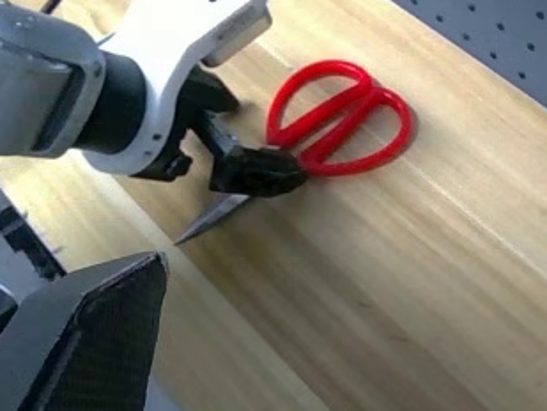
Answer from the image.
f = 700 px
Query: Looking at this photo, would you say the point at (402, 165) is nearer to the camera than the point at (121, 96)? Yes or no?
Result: no
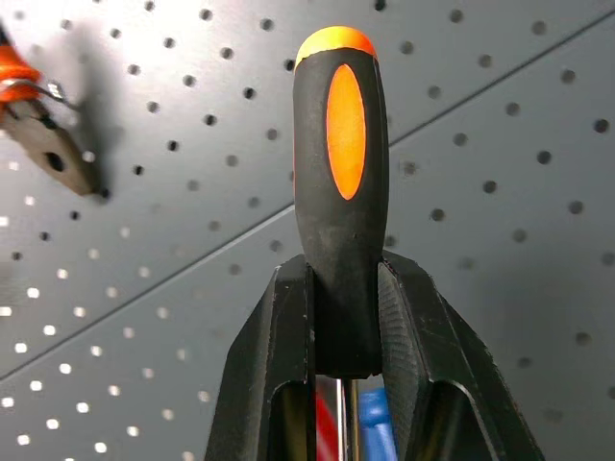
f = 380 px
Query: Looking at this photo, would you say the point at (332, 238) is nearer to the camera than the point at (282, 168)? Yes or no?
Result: yes
